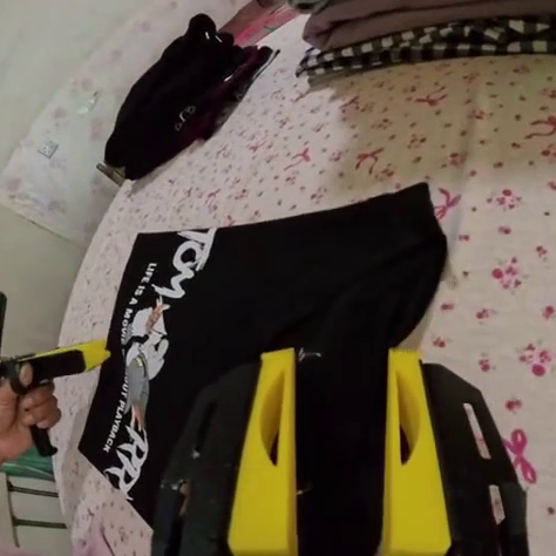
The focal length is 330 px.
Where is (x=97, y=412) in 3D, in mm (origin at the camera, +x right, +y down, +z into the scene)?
(-230, 152, 355)

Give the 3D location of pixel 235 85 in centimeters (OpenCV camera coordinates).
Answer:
(-9.7, -39.7, 63.0)

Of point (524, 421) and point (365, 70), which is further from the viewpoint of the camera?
point (365, 70)

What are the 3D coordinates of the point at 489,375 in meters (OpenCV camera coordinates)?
(0.107, 0.046, 0.138)

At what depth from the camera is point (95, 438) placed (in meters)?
0.335

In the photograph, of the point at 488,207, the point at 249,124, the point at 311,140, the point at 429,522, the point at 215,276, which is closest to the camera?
the point at 429,522

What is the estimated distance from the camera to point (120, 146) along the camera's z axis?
28.86 inches

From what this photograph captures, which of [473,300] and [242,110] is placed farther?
[242,110]

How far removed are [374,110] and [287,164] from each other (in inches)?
4.39

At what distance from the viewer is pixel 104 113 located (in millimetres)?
1965

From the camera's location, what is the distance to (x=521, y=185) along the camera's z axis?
17.8 cm

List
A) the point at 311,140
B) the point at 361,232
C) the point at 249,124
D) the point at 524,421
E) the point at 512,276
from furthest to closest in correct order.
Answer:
the point at 249,124
the point at 311,140
the point at 361,232
the point at 512,276
the point at 524,421

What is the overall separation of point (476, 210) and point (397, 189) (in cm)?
7.0

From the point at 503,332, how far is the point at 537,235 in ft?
0.220

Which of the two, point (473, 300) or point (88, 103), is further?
point (88, 103)

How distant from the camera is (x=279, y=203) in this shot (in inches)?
13.32

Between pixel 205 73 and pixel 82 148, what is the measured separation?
5.914 feet

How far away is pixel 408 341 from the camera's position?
0.177 m

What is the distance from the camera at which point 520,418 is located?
4.61 inches

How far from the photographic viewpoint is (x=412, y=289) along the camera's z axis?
18.5 centimetres

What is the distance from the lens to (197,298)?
1.016 ft

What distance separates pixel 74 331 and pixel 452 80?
79.0 centimetres

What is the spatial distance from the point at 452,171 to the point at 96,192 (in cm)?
231.1
